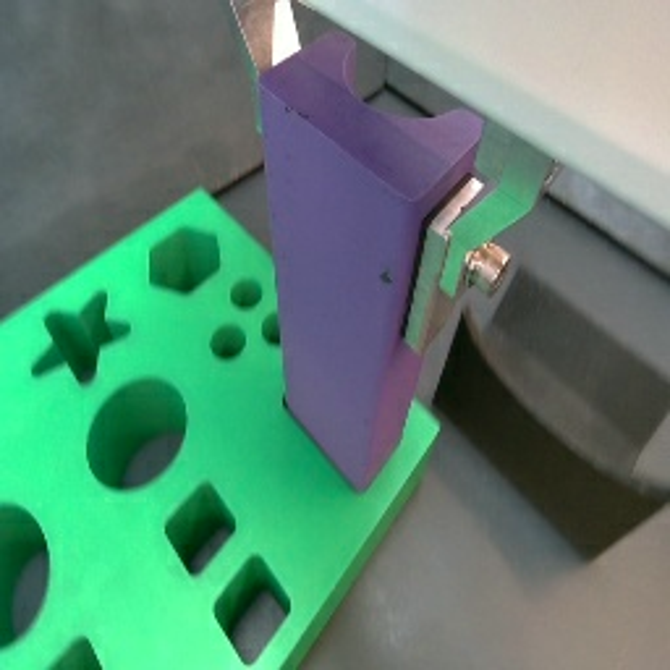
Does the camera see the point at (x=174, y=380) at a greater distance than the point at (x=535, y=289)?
No
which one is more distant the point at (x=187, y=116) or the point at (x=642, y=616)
The point at (x=187, y=116)
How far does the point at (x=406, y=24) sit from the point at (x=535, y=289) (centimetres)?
Roughly 27.8 cm
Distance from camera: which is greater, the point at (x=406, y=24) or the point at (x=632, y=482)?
The point at (x=632, y=482)
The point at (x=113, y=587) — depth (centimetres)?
Roughly 18.5 cm
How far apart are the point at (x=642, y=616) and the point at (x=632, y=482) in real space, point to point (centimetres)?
Roughly 7.7 cm
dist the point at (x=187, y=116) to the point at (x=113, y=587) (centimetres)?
Roughly 30.2 cm
